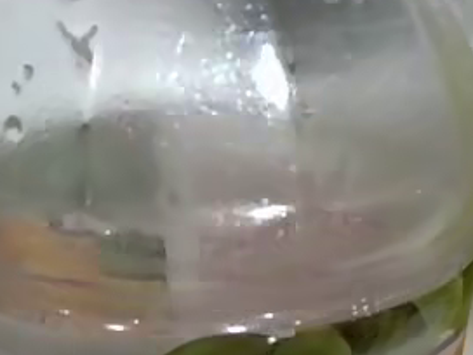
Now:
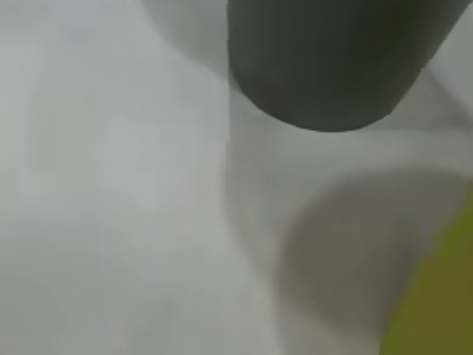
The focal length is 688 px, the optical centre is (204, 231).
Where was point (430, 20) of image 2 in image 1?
out of view
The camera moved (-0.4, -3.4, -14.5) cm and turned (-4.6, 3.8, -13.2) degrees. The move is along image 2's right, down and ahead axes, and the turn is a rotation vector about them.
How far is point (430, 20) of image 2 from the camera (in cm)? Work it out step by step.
Match in image 1: out of view, so can't triangulate
Depth by eye ≈ 40.8 cm
